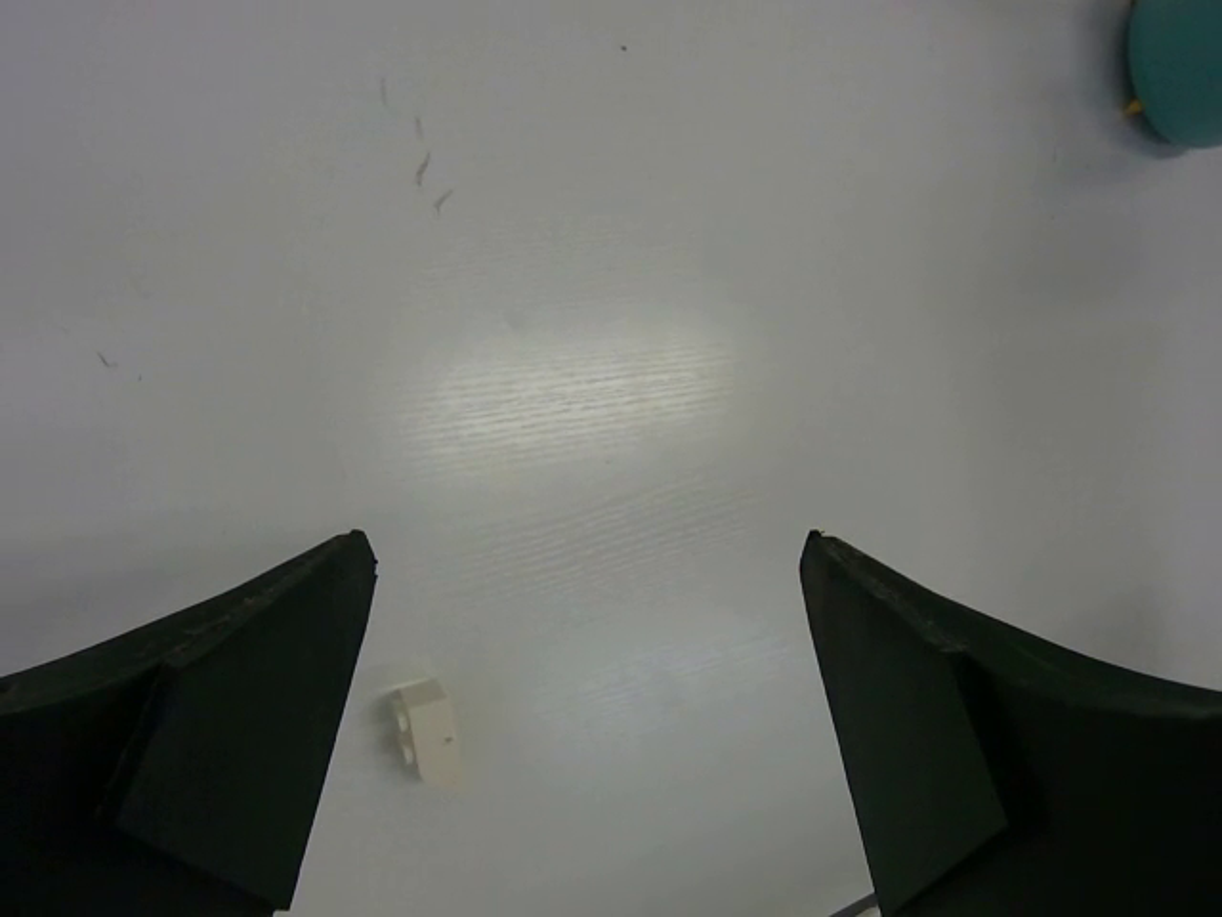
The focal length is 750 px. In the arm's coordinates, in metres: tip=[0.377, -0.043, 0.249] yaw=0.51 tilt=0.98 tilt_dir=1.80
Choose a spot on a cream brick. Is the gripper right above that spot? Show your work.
Cream brick: pixel (424, 730)
Going straight down, the gripper lands at: (415, 521)
Error right in the image ≈ 0.001 m
Error up in the image ≈ -0.096 m
Image right, in the arm's axes = (cos(yaw), sin(yaw)) = (cos(0.51), sin(0.51)) = (0.873, 0.488)
Image up, in the arm's axes = (-sin(yaw), cos(yaw)) = (-0.488, 0.873)
Move = error right × image right + error up × image up = 0.001 × (0.873, 0.488) + (-0.096) × (-0.488, 0.873) = (0.048, -0.083) m
New position = tip + move = (0.377, -0.043) + (0.048, -0.083) = (0.425, -0.126) m
Length of the move = √(0.048² + (-0.083)²) = 0.096 m
Lined up (within 0.02 m)? 0.096 ≥ 0.02, so no
